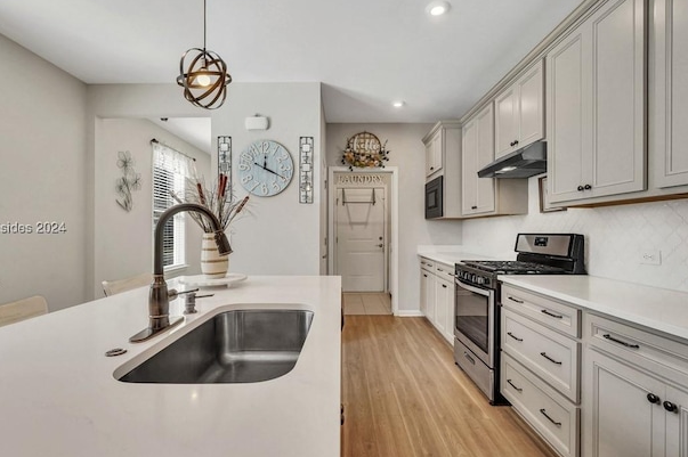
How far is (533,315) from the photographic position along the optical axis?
186cm

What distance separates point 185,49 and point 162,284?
258cm

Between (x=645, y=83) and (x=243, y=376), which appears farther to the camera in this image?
(x=645, y=83)

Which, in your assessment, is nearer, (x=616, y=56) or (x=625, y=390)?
(x=625, y=390)

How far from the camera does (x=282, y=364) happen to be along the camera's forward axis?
1.17 m

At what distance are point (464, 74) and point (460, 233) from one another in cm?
216

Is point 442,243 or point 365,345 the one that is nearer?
point 365,345

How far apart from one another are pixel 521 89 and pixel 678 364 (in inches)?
82.6

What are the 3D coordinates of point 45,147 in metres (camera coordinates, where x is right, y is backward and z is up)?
(-2.70, -2.87, 0.73)

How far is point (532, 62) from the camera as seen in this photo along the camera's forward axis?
2358 mm

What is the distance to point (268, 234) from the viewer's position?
330cm

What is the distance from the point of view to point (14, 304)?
4.62 ft

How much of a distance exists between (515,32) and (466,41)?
0.35 metres

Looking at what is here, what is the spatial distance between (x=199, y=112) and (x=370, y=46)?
1966 millimetres

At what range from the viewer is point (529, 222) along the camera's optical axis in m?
2.92

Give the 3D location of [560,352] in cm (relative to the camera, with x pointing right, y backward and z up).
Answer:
(111, -164, -64)

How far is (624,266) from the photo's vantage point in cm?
193

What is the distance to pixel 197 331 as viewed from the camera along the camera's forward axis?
41.7 inches

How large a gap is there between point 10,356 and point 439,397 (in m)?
2.41

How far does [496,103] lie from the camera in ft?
9.52

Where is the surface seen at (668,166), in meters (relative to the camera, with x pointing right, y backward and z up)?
(1.40, -1.39, 0.27)

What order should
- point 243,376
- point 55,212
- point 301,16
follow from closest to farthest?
point 243,376
point 301,16
point 55,212

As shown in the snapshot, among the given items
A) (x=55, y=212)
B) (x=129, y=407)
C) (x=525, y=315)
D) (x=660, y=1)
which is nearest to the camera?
(x=129, y=407)
